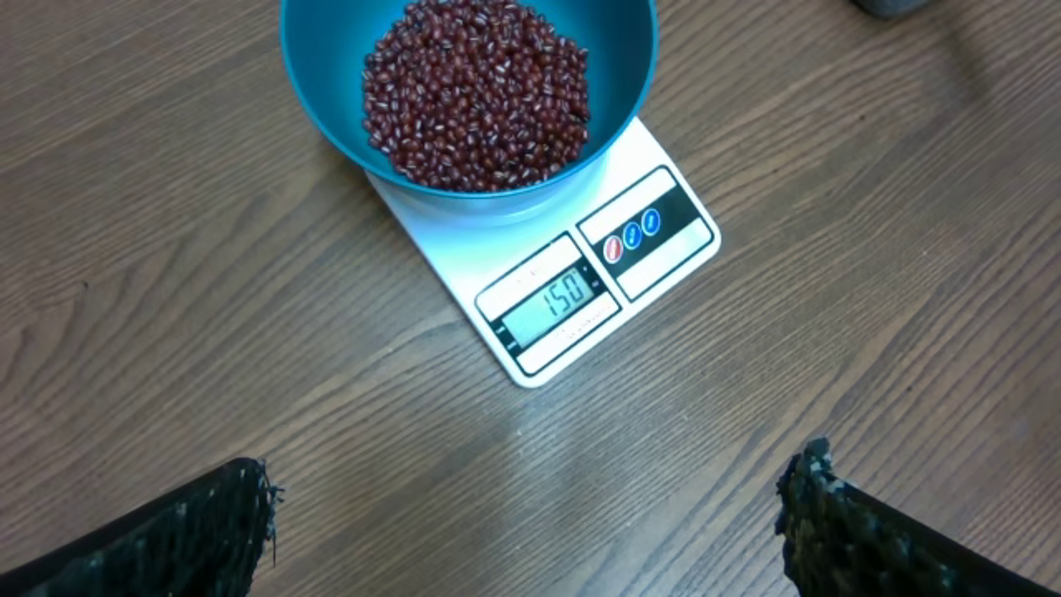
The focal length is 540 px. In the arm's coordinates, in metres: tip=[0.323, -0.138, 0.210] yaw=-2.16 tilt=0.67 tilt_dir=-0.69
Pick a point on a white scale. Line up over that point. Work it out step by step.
White scale: pixel (554, 262)
Where the gripper would land: (501, 437)
Error right in the picture: about 0.027 m
Error up in the picture: about 0.098 m
Picture right, in the arm's axes = (cos(yaw), sin(yaw)) = (cos(-2.16), sin(-2.16)) = (-0.556, -0.831)
Picture up, in the arm's axes = (-sin(yaw), cos(yaw)) = (0.831, -0.556)
Move = error right * picture right + error up * picture up = 0.027 * (-0.556, -0.831) + 0.098 * (0.831, -0.556) = (0.066, -0.077) m
New position = tip + move = (0.323, -0.138) + (0.066, -0.077) = (0.389, -0.215) m
Length of the move = sqrt(0.066^2 + (-0.077)^2) = 0.101 m
Lined up before the move (within 0.02 m)? 0.101 >= 0.02, so no
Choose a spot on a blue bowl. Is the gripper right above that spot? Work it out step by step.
Blue bowl: pixel (334, 30)
Where the gripper would land: (501, 437)
Error right in the picture: about -0.087 m
Error up in the picture: about 0.197 m
Picture right, in the arm's axes = (cos(yaw), sin(yaw)) = (cos(-2.16), sin(-2.16)) = (-0.556, -0.831)
Picture up, in the arm's axes = (-sin(yaw), cos(yaw)) = (0.831, -0.556)
Move = error right * picture right + error up * picture up = -0.087 * (-0.556, -0.831) + 0.197 * (0.831, -0.556) = (0.212, -0.037) m
New position = tip + move = (0.323, -0.138) + (0.212, -0.037) = (0.535, -0.175) m
Length of the move = sqrt(0.212^2 + (-0.037)^2) = 0.215 m
Lined up (within 0.02 m)? 0.215 >= 0.02, so no
